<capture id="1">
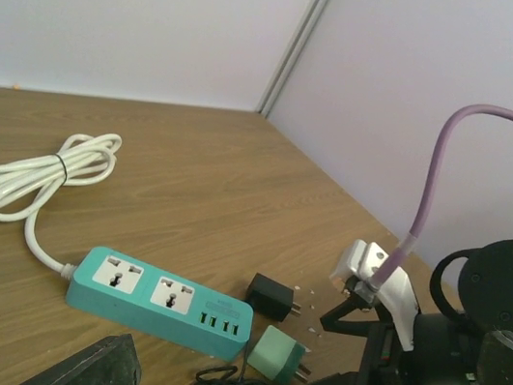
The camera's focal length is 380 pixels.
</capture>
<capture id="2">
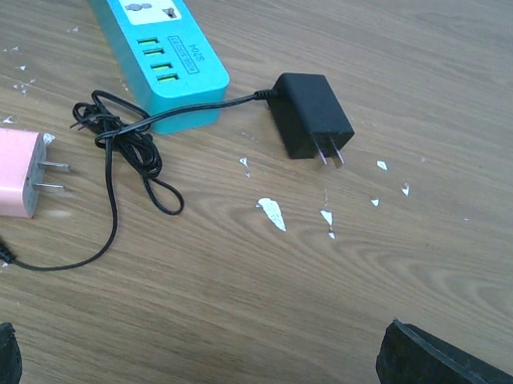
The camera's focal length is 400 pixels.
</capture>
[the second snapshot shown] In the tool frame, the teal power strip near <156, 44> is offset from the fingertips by 0.026 metres left, 0.059 metres up and 0.183 metres forward.
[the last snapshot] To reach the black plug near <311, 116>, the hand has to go right.
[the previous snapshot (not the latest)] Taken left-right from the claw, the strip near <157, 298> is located 0.130 metres left.
